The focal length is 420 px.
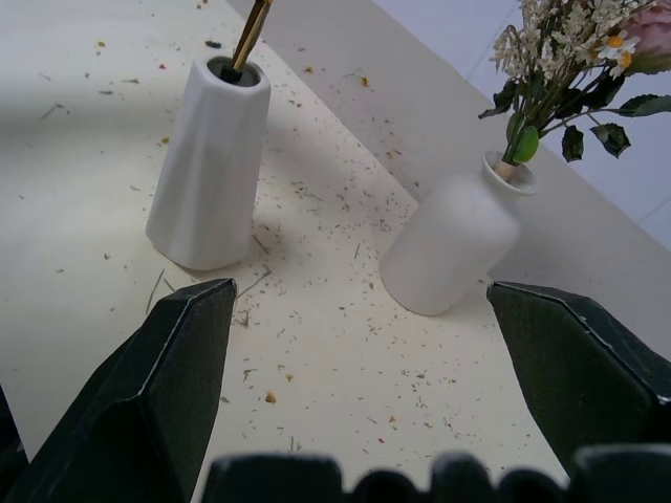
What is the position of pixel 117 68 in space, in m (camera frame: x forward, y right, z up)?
(0.428, -0.224, 0.190)

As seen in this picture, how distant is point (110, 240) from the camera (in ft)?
0.983

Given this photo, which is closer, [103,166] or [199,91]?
[199,91]

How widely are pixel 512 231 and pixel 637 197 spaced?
0.500 metres

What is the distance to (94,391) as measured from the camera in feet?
0.194

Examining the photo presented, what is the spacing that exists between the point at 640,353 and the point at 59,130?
412mm

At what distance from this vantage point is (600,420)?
68 mm

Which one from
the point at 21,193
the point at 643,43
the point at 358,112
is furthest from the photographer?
the point at 358,112

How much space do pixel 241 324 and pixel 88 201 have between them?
151mm

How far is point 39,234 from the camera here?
281 millimetres

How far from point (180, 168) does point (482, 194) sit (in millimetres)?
205

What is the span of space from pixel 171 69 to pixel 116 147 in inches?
6.11

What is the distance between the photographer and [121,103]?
39.7 cm

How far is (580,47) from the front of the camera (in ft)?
0.772

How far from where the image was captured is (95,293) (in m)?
0.271

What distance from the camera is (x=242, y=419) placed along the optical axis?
0.845 feet

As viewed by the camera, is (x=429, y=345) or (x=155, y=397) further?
(x=429, y=345)

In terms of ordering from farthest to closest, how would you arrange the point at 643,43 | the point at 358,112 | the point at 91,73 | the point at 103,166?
the point at 358,112
the point at 91,73
the point at 103,166
the point at 643,43

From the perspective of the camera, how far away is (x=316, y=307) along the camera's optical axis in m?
0.334

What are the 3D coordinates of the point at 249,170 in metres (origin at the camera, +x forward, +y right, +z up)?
(0.259, -0.052, 0.050)

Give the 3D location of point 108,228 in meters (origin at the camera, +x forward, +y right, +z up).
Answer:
(0.304, -0.166, 0.016)

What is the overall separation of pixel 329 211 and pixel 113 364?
35.7 cm

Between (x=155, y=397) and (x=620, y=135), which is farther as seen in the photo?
(x=620, y=135)
